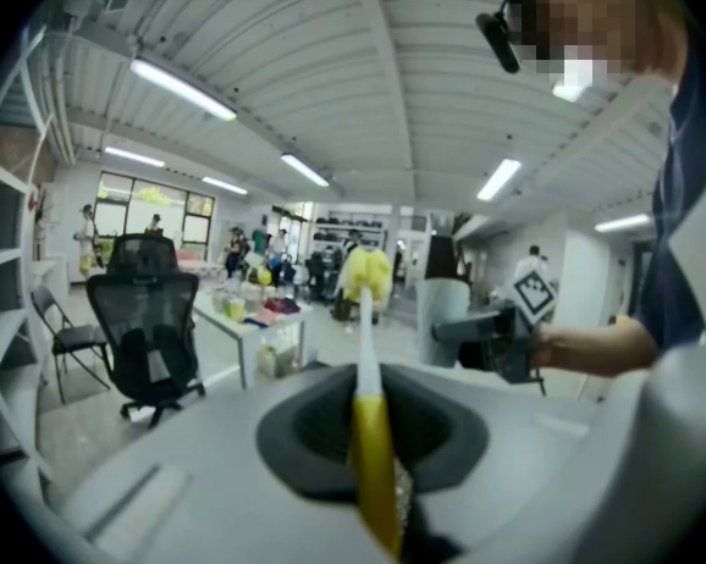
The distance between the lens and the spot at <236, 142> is 2.26 metres.
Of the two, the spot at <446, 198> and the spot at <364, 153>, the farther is the spot at <446, 198>.
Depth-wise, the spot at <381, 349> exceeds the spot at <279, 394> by 2.24 metres.
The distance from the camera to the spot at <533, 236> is 3.02 metres.
